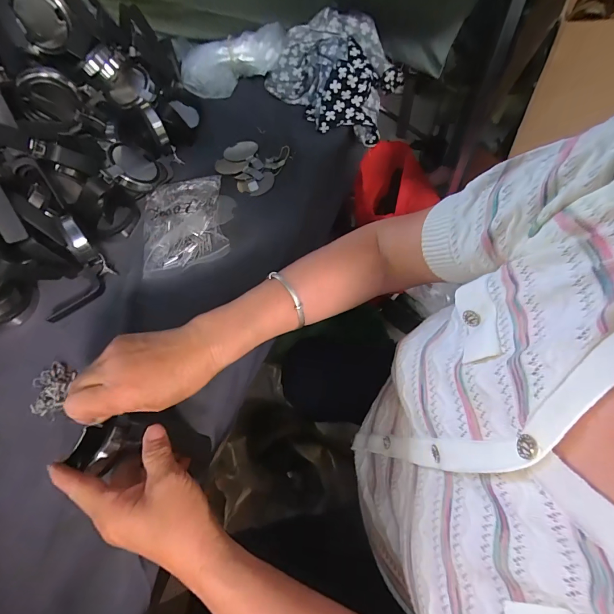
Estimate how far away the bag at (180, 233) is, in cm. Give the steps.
Opposite edges: (220, 176), (145, 279)
Real size ~ 17.3 cm
Apparent size = sqrt((220 - 145)**2 + (279 - 176)**2) = 127 px
Focal length ~ 340 px
Distance from the camera = focal length * real size / apparent size = 340 * 17.3 / 127 = 46.3 cm
